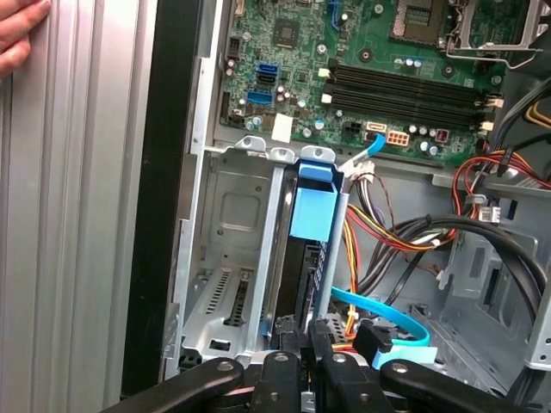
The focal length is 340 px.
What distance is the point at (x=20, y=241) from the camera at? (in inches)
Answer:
The point at (x=20, y=241) sits 13.7 inches from the camera.
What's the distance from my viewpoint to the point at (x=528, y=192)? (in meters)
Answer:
Seen from the camera, the point at (x=528, y=192) lies at a depth of 0.247 meters.
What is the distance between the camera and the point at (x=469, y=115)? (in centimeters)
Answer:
Seen from the camera, the point at (x=469, y=115) lies at a depth of 30.4 centimeters.
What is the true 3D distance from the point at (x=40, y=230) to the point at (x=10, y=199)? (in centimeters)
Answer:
The estimated distance from the point at (x=10, y=199) to the point at (x=40, y=230) is 4.1 centimeters.
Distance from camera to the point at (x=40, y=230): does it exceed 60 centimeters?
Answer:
no
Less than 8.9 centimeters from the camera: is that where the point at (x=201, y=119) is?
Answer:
no
